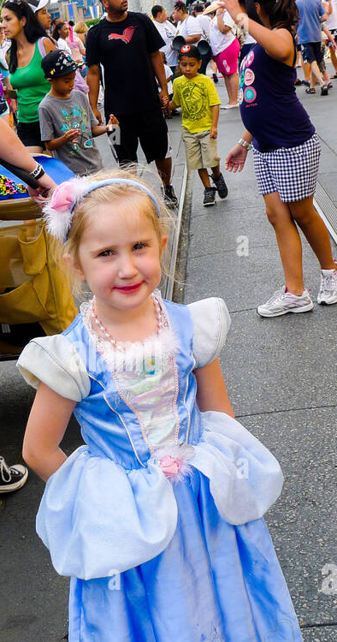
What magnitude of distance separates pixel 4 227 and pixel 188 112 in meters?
4.86

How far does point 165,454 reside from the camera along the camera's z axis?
190 cm

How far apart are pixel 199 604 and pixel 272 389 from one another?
8.17 feet

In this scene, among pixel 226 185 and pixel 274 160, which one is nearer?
pixel 274 160

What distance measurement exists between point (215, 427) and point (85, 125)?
4.29 metres

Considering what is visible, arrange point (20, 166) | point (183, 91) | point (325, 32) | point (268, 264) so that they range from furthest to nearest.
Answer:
point (325, 32), point (183, 91), point (268, 264), point (20, 166)

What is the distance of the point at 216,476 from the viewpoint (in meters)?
1.84

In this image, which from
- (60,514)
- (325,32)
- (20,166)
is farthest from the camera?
(325,32)

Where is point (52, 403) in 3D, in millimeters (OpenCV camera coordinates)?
(-261, 186, 1908)

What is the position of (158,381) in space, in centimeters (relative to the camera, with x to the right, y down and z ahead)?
(-2, 14, 193)

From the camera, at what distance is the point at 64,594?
9.25 ft

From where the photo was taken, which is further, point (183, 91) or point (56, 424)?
point (183, 91)

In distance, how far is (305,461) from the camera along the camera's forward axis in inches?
138

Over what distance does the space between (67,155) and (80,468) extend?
4406 mm

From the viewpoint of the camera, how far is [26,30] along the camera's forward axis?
20.0ft

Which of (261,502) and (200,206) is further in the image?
(200,206)

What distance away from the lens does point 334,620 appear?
2.55 m

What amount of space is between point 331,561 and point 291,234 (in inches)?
101

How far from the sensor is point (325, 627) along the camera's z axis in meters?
2.53

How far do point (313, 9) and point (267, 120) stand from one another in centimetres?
1095

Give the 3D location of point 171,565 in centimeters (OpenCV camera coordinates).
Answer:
(1, 52, 180)

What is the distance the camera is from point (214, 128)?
8211 millimetres

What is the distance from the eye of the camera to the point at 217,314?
2.05m
